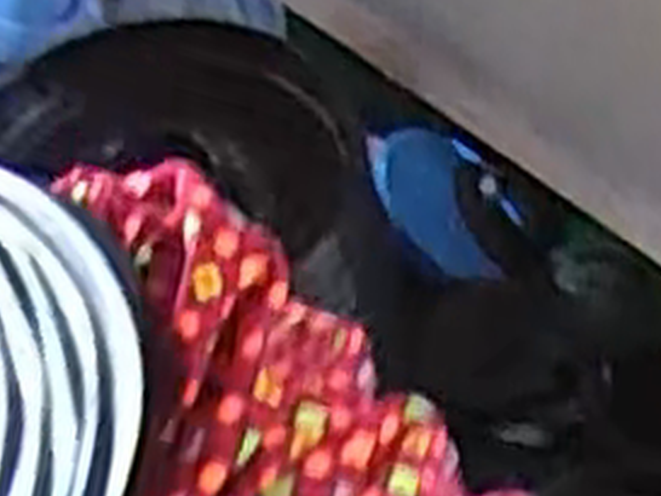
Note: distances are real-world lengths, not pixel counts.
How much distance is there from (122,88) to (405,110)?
189mm

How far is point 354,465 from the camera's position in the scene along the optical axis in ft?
1.264

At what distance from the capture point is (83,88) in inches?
24.93

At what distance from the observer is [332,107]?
601 millimetres

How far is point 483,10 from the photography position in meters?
0.800

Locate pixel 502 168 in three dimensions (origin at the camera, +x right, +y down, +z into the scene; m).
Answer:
(0.078, -0.037, 0.759)

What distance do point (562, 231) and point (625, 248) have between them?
1.45 inches

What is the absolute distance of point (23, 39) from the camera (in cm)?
69.8

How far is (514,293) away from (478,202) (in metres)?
0.056

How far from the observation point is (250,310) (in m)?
0.387

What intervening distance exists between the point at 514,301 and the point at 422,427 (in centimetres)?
34.9

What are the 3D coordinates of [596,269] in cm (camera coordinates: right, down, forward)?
(12.0, 1.0, 74.4)

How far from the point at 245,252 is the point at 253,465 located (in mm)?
51

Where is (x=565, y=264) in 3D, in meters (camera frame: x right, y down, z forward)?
(0.106, 0.008, 0.751)

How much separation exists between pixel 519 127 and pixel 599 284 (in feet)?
0.262

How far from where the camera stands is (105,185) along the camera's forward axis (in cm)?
42.1

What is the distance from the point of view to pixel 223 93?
610 millimetres

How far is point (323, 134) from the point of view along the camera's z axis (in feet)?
1.940
